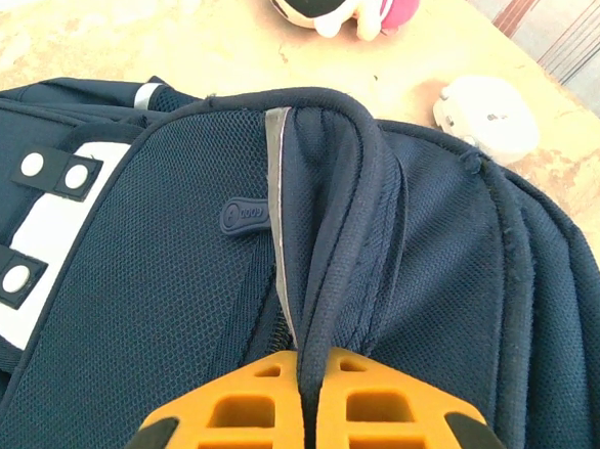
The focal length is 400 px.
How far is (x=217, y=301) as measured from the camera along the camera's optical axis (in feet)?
0.395

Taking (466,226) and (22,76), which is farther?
(22,76)

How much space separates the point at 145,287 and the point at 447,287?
0.298 ft

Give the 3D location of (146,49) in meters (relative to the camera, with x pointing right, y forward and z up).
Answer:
(-0.150, 0.392, 0.171)

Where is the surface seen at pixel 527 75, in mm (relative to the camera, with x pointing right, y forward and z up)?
(284, 491, 186)

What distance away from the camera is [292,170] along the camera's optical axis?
4.40 inches

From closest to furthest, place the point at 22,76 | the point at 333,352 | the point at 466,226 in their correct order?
the point at 333,352 → the point at 466,226 → the point at 22,76

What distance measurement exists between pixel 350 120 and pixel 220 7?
0.404 meters

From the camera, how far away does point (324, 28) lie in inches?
15.65

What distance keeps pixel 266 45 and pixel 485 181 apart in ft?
1.190

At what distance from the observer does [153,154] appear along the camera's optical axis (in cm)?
14.2

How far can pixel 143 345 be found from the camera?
0.399ft

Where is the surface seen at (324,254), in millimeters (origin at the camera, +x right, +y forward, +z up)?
(5, 88, -7)

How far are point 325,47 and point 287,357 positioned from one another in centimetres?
42.1

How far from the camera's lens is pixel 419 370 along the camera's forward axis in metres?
0.101

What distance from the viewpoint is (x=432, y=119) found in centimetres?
42.8

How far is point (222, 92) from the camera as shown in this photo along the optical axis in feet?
1.268

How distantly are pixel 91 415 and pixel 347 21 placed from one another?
46.9 centimetres

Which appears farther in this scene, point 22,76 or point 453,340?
point 22,76

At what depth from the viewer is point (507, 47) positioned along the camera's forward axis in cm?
50.6

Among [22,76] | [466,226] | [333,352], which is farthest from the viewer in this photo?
[22,76]

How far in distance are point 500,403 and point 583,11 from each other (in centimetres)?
59.9

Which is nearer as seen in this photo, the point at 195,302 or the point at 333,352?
the point at 333,352
